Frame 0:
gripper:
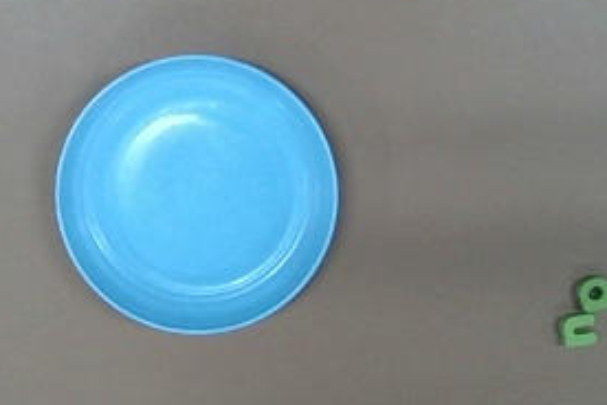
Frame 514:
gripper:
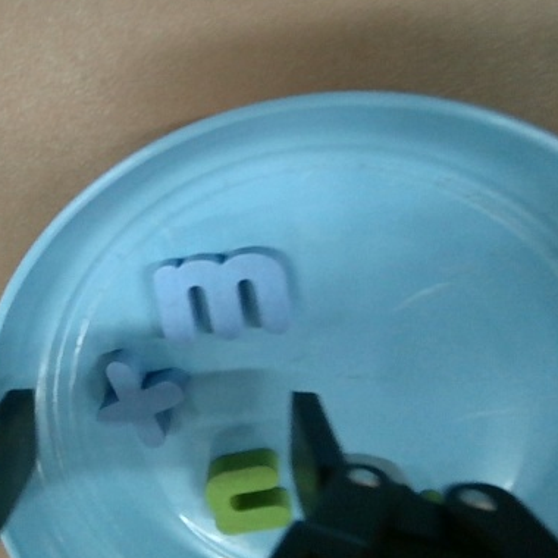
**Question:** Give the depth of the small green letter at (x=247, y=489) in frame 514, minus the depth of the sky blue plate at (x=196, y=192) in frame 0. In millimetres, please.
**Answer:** -451 millimetres

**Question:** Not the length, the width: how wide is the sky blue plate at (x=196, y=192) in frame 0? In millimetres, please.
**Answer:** 201 millimetres

